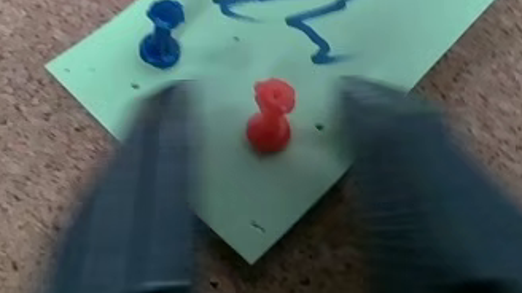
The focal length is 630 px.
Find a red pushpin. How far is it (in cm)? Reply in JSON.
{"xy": [268, 131], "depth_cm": 10.1}
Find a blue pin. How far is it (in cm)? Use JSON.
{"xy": [158, 50], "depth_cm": 11.2}
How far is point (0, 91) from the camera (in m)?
0.114
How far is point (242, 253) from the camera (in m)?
0.095
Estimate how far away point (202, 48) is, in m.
0.114
